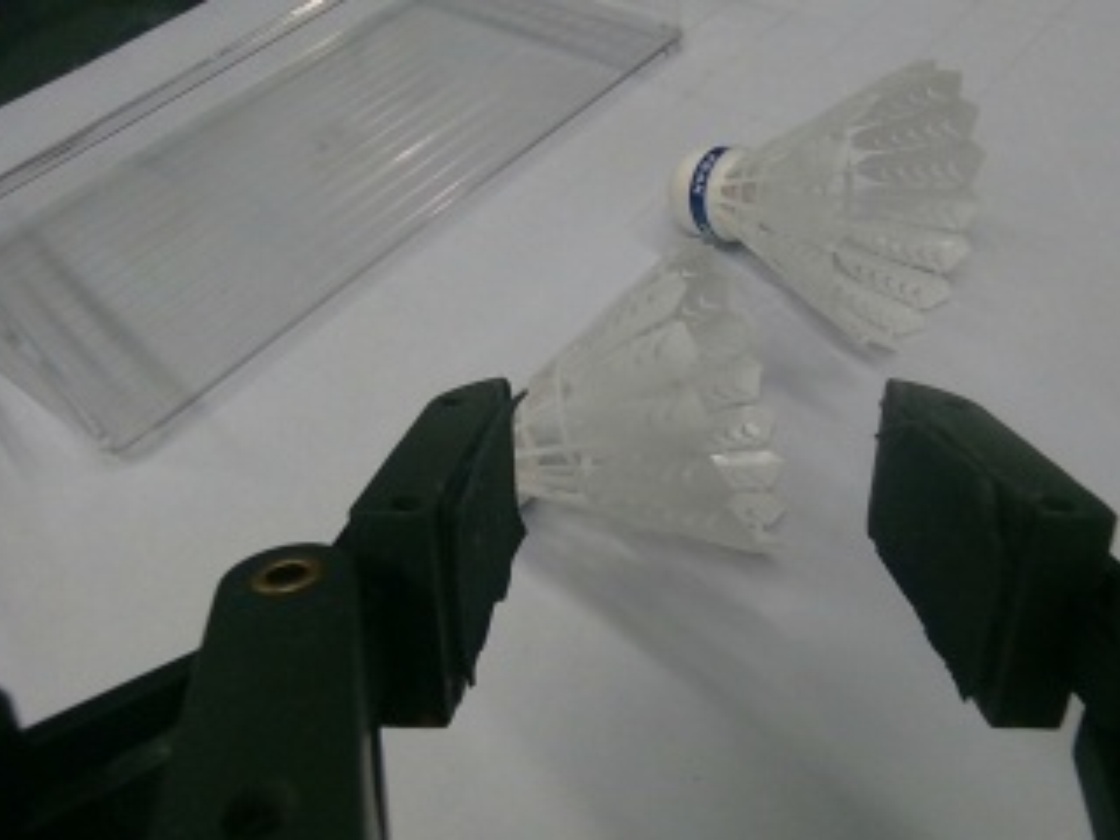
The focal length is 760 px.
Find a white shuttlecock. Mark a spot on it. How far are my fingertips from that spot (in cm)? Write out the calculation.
Where the fingertips would meet: pixel (695, 478), depth ≈ 11.2 cm
White shuttlecock: pixel (890, 138), depth ≈ 18.3 cm
Ahead = object depth − fingertip depth = 18.3 − 11.2 = 7.1 cm
Right of the fingertips ≈ 5.3 cm
Down from the fingertips ≈ -7.7 cm
Distance = √(ahead² + right² + down²) = √(7.1² + 5.3² + (-7.7)²) = 11.7 cm
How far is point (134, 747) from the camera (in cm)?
6.5
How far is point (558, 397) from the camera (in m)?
0.151
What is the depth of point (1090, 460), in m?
0.165
